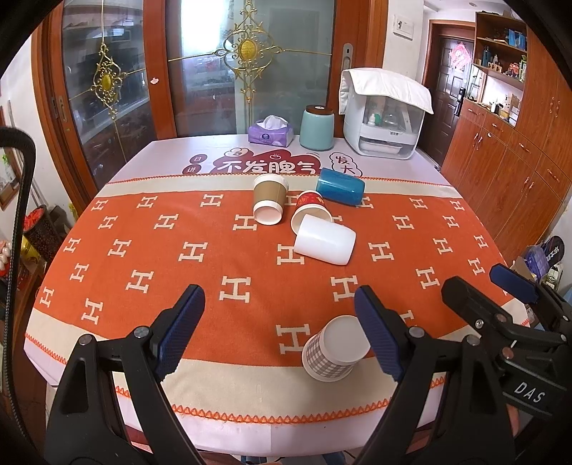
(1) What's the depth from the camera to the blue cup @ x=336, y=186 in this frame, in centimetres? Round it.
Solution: Roughly 46 centimetres.
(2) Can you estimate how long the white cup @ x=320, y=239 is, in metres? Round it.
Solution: 0.09 metres or so.
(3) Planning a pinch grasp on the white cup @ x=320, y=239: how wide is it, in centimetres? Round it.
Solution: I'd estimate 6 centimetres.
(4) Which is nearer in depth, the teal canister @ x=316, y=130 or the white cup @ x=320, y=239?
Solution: That's the white cup.
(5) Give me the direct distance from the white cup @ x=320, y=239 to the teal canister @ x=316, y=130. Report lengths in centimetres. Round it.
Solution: They're about 44 centimetres apart.
